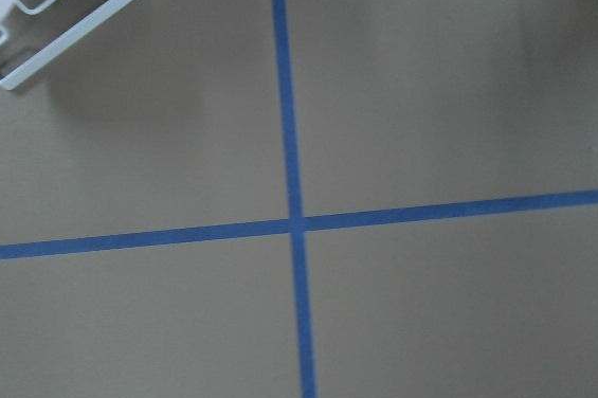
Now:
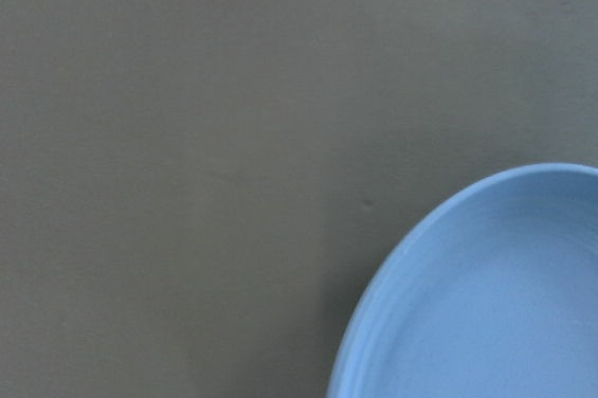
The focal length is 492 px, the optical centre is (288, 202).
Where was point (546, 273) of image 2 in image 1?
out of view
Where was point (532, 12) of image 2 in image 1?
out of view
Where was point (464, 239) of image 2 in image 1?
out of view
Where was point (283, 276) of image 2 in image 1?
out of view
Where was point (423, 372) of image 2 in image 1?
out of view
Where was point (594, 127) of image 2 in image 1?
out of view
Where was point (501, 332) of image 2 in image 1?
out of view
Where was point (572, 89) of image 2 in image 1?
out of view
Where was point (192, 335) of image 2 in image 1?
out of view
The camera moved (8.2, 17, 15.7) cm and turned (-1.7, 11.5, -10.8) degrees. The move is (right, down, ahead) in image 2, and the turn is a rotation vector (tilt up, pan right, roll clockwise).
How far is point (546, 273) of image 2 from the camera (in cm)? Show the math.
Match in image 1: out of view, so can't triangulate
Depth ≈ 19.8 cm
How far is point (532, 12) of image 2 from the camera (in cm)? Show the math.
Match in image 1: out of view, so can't triangulate
Depth ≈ 21.6 cm
